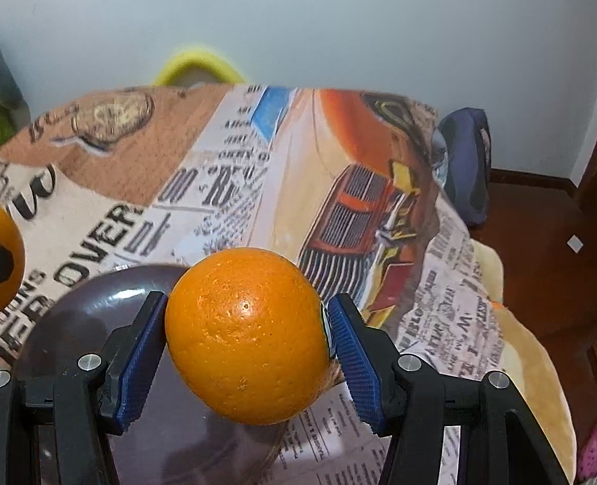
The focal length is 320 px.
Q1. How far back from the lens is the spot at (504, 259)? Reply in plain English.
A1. Seen from the camera, the spot at (504, 259) lies at a depth of 110.4 centimetres.

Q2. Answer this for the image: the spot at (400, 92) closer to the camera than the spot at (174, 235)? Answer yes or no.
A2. no

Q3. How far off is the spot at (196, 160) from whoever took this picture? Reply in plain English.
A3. The depth of the spot at (196, 160) is 37.0 centimetres.

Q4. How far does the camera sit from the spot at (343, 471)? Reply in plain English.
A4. The distance between the camera and the spot at (343, 471) comes out to 15.7 centimetres.

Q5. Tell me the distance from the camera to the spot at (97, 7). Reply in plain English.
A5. The camera depth at the spot at (97, 7) is 79.8 centimetres.

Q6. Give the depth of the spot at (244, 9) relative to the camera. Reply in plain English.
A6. The z-distance from the camera to the spot at (244, 9) is 90.8 centimetres.

